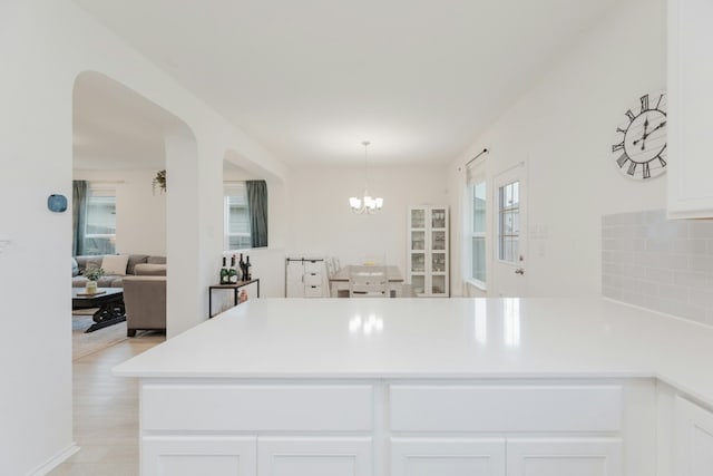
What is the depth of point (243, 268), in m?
4.221
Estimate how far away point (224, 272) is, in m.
3.850
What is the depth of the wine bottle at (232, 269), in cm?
387.3
